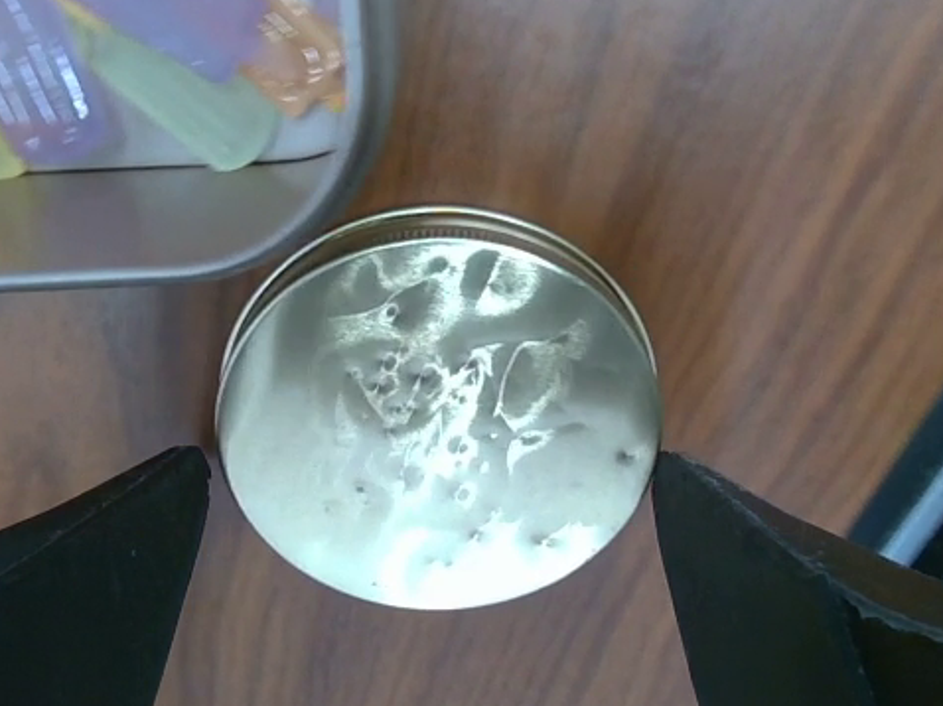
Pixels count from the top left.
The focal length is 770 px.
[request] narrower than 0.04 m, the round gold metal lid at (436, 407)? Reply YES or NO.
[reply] NO
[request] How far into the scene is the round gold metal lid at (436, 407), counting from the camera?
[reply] 12.9 cm
